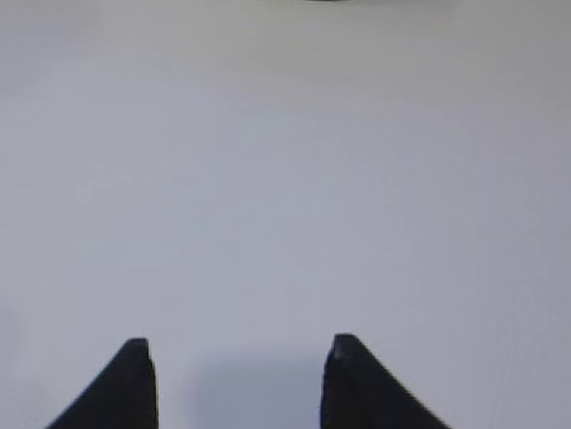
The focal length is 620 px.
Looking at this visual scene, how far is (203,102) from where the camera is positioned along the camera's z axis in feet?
1.36

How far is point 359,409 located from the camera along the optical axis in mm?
92

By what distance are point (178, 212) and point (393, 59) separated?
0.19m

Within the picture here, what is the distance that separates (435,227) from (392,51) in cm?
14.5

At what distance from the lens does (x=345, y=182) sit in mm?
390

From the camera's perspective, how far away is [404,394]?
96 millimetres

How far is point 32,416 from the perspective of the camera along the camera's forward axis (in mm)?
302

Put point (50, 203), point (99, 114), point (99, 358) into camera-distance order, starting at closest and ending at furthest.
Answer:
point (99, 358)
point (50, 203)
point (99, 114)

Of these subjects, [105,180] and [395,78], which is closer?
[105,180]

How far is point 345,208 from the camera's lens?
37.9 cm

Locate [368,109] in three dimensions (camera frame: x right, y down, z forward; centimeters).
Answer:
(5.5, -7.0, 42.1)

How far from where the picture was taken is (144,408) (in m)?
0.10

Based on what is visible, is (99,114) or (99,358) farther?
(99,114)

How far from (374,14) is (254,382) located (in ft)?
0.95

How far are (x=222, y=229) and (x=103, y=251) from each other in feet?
0.23

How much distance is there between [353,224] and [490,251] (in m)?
0.08

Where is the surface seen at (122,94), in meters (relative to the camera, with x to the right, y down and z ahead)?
(-0.109, -0.081, 0.413)

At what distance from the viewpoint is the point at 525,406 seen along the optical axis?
1.068 ft

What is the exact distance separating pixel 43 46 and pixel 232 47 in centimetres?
13.3

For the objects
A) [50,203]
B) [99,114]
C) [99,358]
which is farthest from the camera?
[99,114]

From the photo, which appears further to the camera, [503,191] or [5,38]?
[5,38]

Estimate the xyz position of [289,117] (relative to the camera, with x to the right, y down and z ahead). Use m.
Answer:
(0.003, -0.064, 0.413)

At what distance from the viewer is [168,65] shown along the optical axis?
0.43 m
